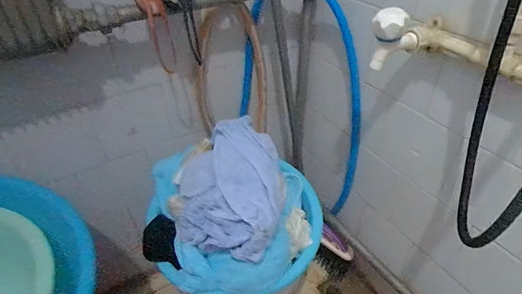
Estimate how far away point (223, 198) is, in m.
0.528
